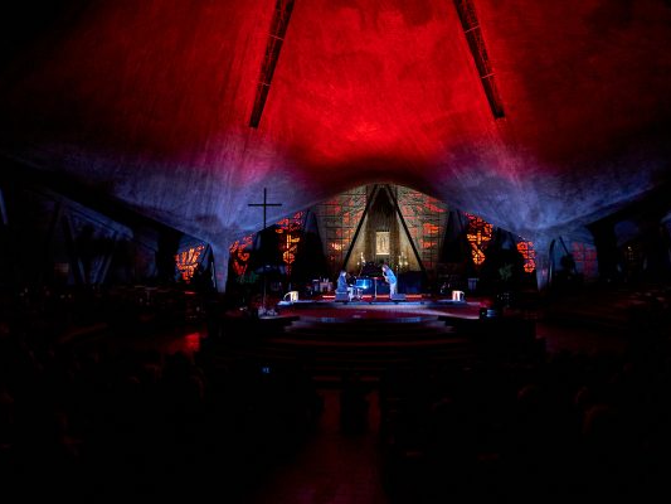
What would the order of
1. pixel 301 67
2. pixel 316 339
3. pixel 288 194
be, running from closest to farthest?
pixel 316 339 < pixel 301 67 < pixel 288 194

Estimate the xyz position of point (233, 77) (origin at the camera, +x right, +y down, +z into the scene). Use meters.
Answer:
(-2.78, -4.80, 12.99)

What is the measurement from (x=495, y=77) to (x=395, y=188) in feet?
46.6

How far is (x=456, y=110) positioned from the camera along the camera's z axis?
14.5m

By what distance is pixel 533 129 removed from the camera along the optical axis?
13.8 meters

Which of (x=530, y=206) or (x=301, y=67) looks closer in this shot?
(x=301, y=67)

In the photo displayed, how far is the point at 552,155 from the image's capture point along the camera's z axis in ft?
47.1

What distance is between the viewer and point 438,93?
14.2m

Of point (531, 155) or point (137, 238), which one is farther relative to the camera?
point (137, 238)

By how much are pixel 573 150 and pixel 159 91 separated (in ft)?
38.6

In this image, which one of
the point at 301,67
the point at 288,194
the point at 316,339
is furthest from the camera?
the point at 288,194

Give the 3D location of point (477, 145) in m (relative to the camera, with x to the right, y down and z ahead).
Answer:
(4.89, -3.65, 15.67)

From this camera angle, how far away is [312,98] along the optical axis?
50.7 ft

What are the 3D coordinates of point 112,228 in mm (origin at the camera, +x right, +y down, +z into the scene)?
(-7798, -821, 16884)

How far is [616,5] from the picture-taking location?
348 inches

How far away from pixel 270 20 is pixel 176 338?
8.34m

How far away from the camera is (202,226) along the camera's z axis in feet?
59.6

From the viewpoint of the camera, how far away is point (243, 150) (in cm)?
1620

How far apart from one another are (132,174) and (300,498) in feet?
39.0

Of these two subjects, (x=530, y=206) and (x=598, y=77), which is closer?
(x=598, y=77)

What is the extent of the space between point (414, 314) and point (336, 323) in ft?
8.03

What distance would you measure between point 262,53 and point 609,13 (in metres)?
8.56

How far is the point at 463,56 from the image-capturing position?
12539mm
